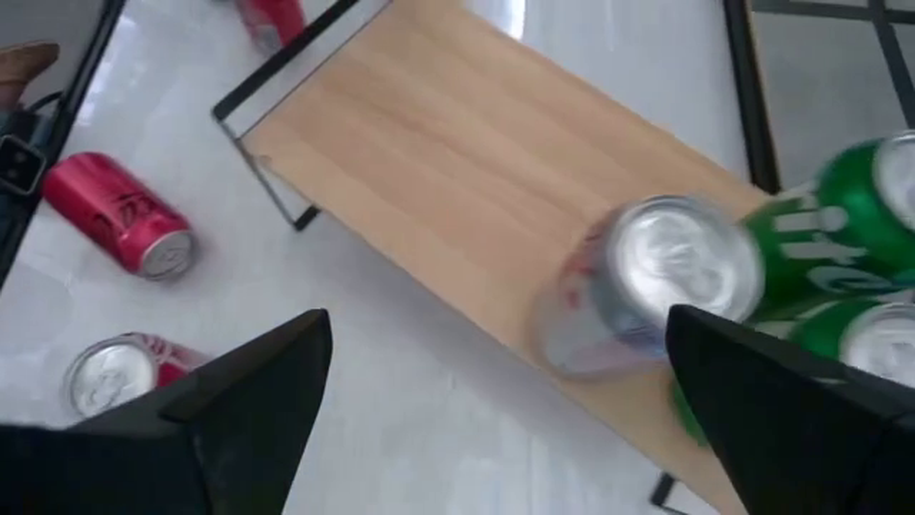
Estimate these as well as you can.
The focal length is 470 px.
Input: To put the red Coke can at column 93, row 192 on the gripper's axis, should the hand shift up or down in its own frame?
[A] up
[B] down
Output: [B]
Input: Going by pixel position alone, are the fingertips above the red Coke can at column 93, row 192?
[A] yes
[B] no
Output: [B]
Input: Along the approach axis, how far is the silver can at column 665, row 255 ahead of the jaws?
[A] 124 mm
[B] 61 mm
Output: [B]
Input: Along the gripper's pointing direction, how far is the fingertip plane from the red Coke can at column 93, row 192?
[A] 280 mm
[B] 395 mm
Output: [A]
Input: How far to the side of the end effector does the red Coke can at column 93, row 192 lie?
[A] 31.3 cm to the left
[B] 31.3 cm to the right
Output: [A]
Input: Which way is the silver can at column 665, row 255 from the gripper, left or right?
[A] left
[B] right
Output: [B]
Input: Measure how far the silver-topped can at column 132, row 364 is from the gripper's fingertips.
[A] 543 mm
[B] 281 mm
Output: [B]
